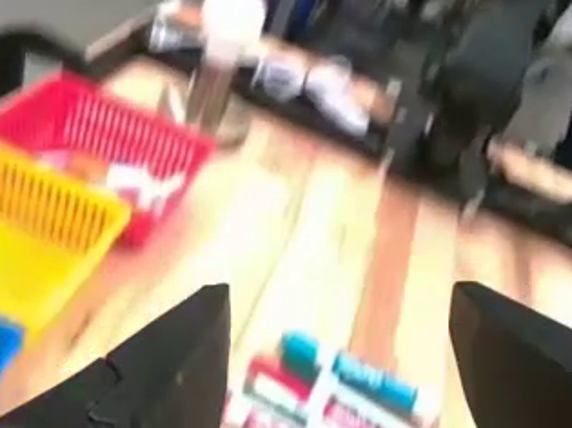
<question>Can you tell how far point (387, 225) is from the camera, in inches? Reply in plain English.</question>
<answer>The camera is separated from point (387, 225) by 23.0 inches.</answer>
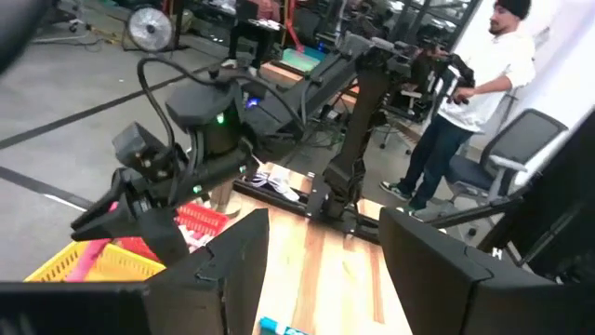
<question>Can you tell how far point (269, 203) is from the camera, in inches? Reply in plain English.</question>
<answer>The camera is separated from point (269, 203) by 28.2 inches.</answer>
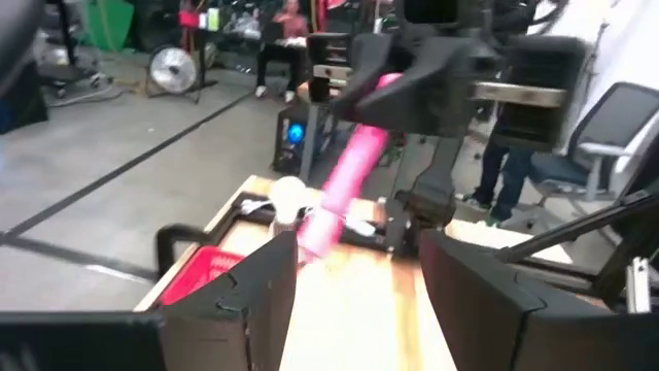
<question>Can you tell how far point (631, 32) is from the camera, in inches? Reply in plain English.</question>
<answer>The camera is separated from point (631, 32) by 123.5 inches.</answer>
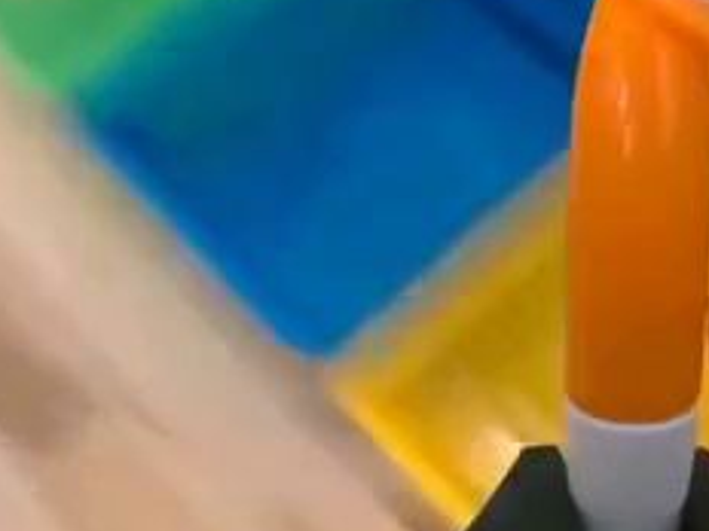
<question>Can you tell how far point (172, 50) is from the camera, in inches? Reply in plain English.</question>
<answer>The camera is separated from point (172, 50) by 12.5 inches.</answer>
